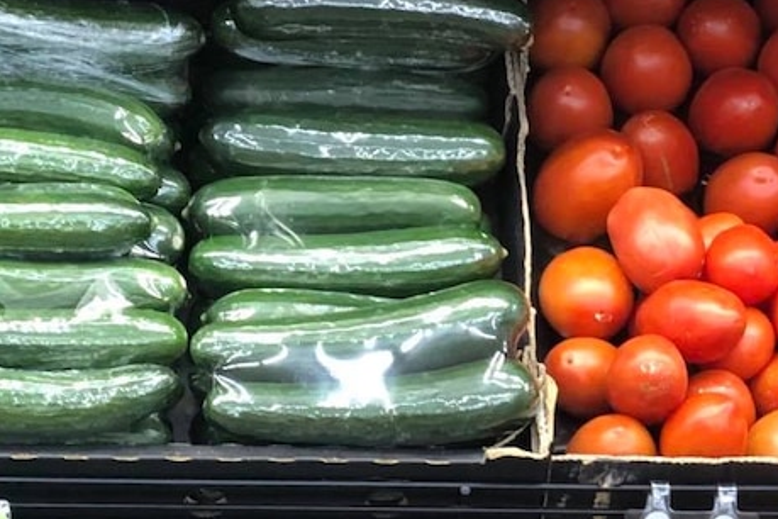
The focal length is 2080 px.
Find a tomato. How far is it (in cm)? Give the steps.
Position in the image: (583, 185)
Edges: (544, 229), (626, 138)
Size in the image = √((626 - 544)² + (229 - 138)²) = 122 px
Real size ≈ 7.0 cm
Depth = focal length · real size / size in the image = 2080 · 7.0 / 122 = 119.3 cm
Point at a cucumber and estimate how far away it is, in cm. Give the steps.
Position in the image: (348, 262)
Edges: (188, 265), (500, 258)
Size in the image = √((500 - 188)² + (265 - 258)²) = 312 px
Real size ≈ 17.0 cm
Depth = focal length · real size / size in the image = 2080 · 17.0 / 312 = 113.3 cm
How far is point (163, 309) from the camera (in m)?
1.111
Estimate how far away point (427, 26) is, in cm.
117.6
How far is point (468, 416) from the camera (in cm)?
105.6
